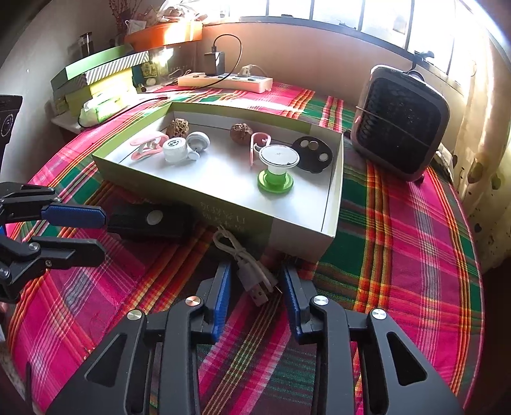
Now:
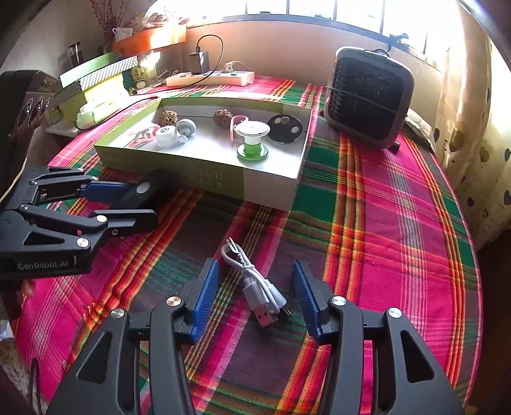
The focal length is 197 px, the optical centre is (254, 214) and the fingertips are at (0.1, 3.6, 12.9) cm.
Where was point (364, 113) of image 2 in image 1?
[396, 143]
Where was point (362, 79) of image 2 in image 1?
[396, 104]
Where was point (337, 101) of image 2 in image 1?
[368, 125]
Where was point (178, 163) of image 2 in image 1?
[191, 196]
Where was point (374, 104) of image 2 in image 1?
[408, 134]
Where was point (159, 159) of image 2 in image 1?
[167, 186]
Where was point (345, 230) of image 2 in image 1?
[371, 285]
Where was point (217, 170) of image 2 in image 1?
[239, 214]
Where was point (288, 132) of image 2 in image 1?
[316, 159]
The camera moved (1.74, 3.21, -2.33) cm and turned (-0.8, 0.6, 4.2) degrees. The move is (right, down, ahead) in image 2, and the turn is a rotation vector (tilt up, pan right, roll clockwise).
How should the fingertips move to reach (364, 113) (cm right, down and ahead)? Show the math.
Match in image 1: (396, 143)
Lens distortion: too large to triangulate
Estimated depth ≈ 20.1 cm
Right of the camera ≈ 14.3 cm
Down from the camera ≈ -13.1 cm
Offset = (right, down, depth) − fingertips = (14.3, -13.1, 20.1) − (0.1, 3.6, 12.9) = (14.2, -16.7, 7.2) cm
Would closing now pinch that exact spot? no
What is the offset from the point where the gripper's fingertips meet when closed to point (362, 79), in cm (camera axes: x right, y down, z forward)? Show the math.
Match in image 1: (396, 104)
Lens distortion: too large to triangulate
Estimated depth ≈ 17.5 cm
Right of the camera ≈ 13.6 cm
Down from the camera ≈ -16.9 cm
Offset = (right, down, depth) − fingertips = (13.6, -16.9, 17.5) − (0.1, 3.6, 12.9) = (13.5, -20.5, 4.6) cm
Would closing now pinch that exact spot? no
